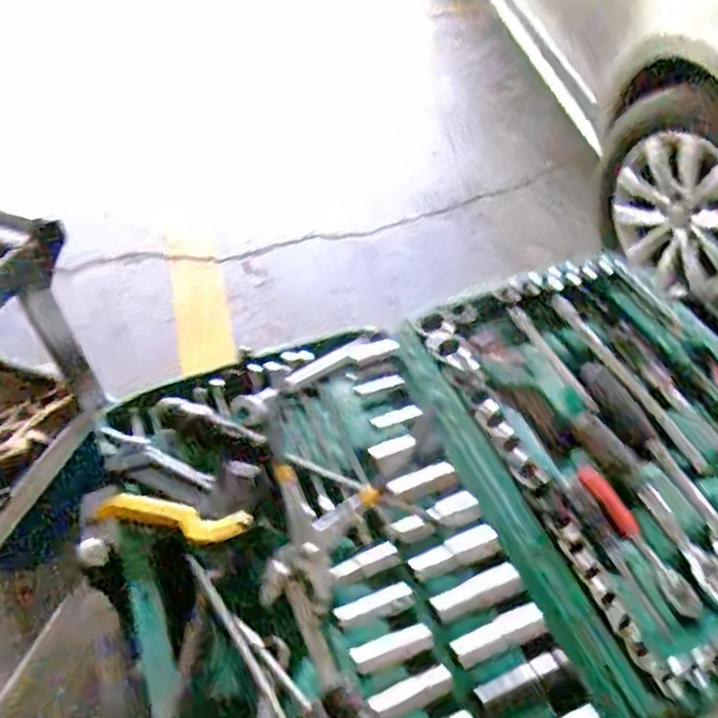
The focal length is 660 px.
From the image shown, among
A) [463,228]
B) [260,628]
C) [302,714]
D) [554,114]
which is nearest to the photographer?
[302,714]

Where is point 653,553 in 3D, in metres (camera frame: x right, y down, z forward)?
(0.248, 0.164, 0.558)

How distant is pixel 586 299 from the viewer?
2.483 feet

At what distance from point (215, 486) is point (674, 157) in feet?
4.83

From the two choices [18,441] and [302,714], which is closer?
[302,714]

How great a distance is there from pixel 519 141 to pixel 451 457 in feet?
6.31

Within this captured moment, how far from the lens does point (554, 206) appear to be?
89.11 inches

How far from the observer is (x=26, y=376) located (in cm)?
119.0

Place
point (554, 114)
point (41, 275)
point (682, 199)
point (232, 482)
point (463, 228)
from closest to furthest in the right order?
point (232, 482), point (41, 275), point (682, 199), point (463, 228), point (554, 114)

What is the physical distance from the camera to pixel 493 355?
0.69m

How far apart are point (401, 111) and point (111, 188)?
874 mm

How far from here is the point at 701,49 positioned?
146.4cm

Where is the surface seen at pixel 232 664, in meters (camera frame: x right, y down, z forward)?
(-0.097, 0.233, 0.505)

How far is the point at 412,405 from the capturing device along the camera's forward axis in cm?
66.6

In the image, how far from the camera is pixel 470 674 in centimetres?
51.4

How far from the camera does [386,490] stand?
60.8cm

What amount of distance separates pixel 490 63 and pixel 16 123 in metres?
1.61

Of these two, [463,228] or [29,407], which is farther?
[463,228]

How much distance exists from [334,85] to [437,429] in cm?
125.8

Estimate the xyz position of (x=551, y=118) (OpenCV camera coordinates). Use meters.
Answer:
(0.674, -0.843, 2.324)

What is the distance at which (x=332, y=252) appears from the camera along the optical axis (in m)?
1.97

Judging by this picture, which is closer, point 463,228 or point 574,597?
point 574,597

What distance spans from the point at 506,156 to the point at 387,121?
0.54 m
